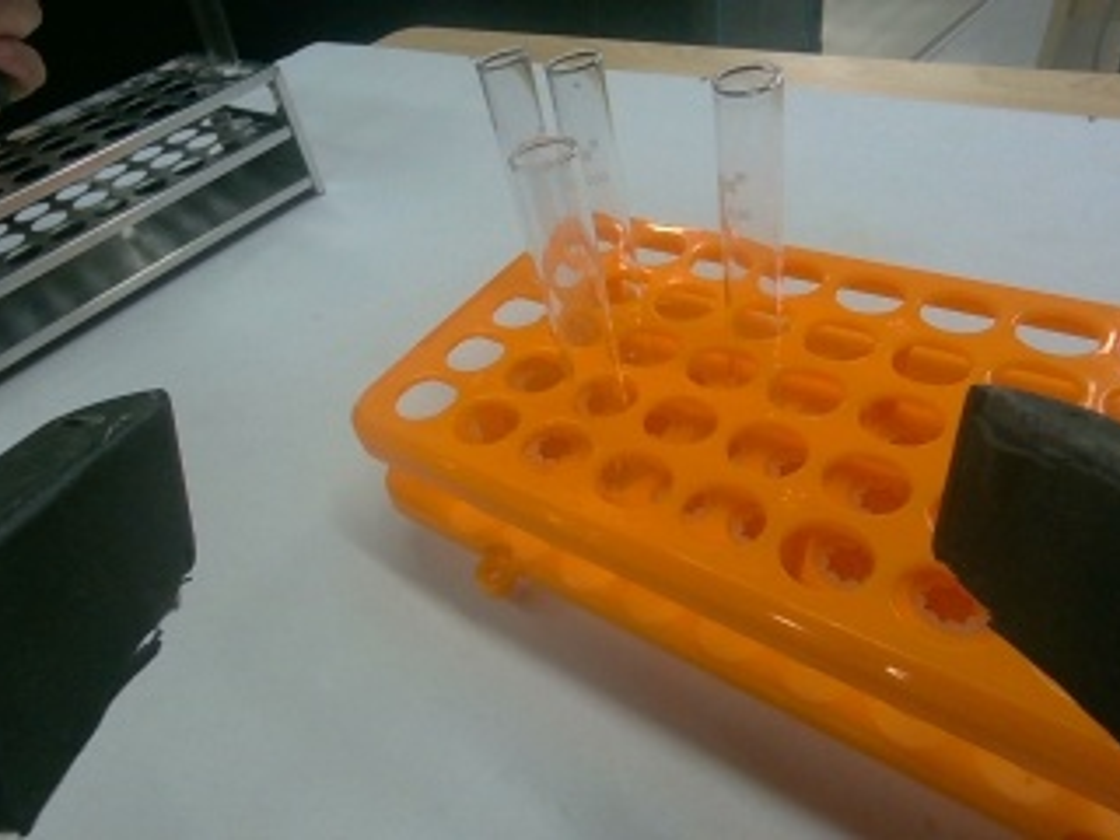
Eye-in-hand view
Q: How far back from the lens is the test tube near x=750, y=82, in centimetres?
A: Somewhere near 16.6 cm.
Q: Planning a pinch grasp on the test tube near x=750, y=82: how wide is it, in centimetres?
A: Best guess: 1.5 cm.
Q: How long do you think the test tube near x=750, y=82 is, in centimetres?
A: About 7.0 cm, I think.
